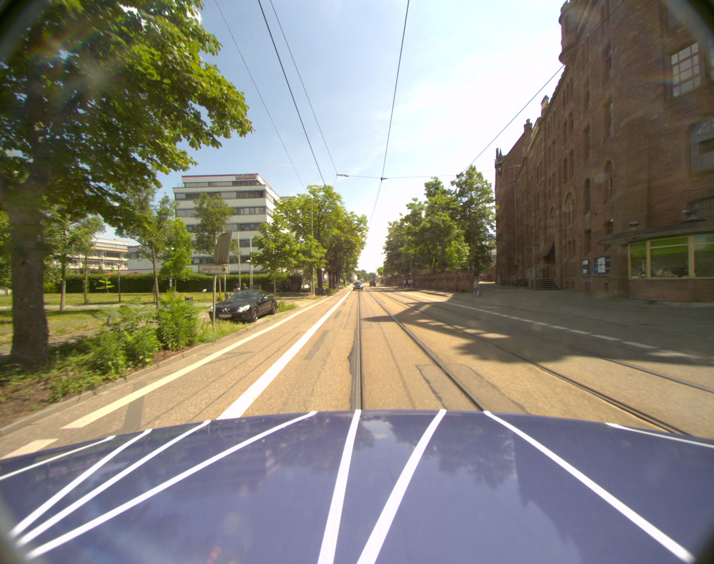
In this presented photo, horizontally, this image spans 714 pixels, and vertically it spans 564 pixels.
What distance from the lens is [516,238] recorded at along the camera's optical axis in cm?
4755

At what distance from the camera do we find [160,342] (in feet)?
18.8

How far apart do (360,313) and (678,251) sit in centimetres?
1334

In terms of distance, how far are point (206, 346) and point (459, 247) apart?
1142 inches

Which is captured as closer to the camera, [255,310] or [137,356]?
[137,356]

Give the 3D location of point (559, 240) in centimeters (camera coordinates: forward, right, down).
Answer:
(2436, 1954, -427)

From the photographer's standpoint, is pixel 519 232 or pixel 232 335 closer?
pixel 232 335

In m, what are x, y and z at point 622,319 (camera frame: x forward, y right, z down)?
(9.55, 10.05, 1.30)

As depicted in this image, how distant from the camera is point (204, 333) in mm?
6895

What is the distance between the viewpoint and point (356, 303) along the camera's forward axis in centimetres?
1874

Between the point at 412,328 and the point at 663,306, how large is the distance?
1079cm

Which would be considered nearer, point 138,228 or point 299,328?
point 138,228

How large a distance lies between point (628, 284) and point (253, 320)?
1923 centimetres

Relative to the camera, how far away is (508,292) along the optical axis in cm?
2376

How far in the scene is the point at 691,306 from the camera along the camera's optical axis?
966cm

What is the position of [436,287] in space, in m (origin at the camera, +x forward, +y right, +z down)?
(35.99, 11.16, 0.45)

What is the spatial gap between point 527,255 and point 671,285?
3109 centimetres

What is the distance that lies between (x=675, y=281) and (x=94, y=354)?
18.1 m

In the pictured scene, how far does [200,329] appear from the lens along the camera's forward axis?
639 cm

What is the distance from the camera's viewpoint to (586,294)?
18602 mm

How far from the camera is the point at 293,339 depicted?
7679mm

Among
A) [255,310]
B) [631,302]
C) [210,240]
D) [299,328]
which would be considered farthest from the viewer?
[210,240]

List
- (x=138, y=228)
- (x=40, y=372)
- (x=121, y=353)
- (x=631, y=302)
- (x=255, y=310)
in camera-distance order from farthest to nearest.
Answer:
(x=631, y=302), (x=255, y=310), (x=138, y=228), (x=121, y=353), (x=40, y=372)
